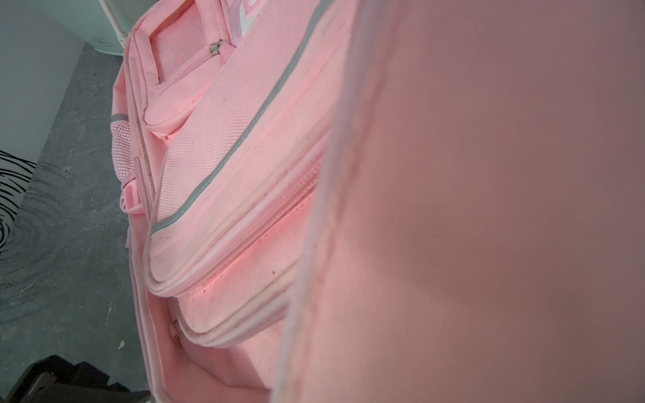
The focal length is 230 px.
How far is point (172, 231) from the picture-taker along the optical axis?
141mm

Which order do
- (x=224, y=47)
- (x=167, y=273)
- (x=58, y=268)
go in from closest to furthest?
(x=167, y=273) < (x=224, y=47) < (x=58, y=268)

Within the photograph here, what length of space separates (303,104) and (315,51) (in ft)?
0.059

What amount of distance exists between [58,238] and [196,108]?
0.378 metres

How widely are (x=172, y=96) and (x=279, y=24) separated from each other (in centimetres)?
13.9

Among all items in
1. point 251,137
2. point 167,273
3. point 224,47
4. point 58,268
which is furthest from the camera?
point 58,268

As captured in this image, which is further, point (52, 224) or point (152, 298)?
point (52, 224)

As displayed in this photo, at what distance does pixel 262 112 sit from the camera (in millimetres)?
94

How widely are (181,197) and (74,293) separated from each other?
31.3cm

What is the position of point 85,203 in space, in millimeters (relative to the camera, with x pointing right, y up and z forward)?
(-340, 1, 330)

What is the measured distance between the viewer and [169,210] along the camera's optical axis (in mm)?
149

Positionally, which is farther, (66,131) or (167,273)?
(66,131)

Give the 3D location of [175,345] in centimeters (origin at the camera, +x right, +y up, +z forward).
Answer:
(-8.8, -8.2, 14.0)

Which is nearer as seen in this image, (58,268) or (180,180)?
(180,180)

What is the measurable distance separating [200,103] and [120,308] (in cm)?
27.0

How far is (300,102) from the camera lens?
0.082 metres

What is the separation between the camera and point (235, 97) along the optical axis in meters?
0.113

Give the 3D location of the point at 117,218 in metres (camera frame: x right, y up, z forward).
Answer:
(-0.263, -0.018, 0.296)

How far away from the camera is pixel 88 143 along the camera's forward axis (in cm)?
36.2

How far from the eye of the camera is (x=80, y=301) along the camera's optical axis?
295 millimetres

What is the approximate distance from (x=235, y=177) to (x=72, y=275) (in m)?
0.379

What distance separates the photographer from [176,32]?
195 mm

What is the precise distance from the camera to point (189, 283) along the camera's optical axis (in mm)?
122
